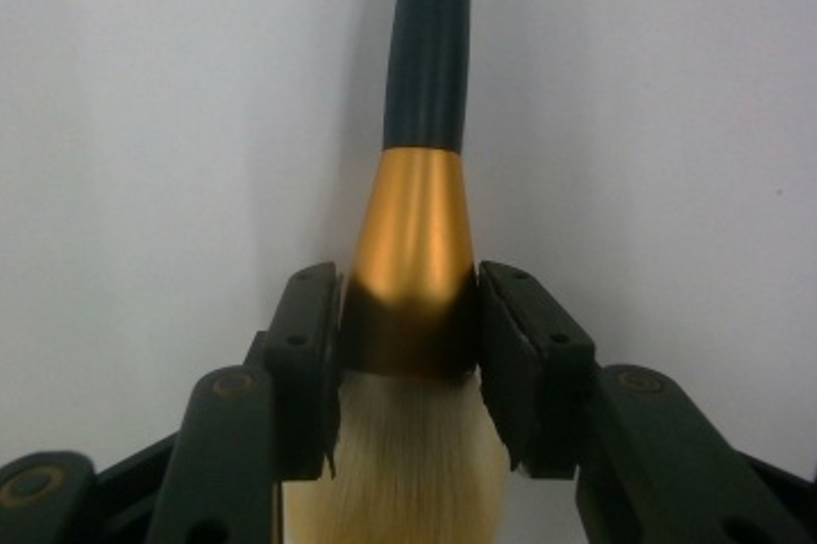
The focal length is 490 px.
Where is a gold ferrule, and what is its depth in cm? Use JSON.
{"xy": [409, 318], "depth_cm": 8.2}
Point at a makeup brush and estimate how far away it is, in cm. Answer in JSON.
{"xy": [416, 488], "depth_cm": 8.0}
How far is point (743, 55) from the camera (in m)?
0.122
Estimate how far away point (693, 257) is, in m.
0.127
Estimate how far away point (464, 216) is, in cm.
8.7
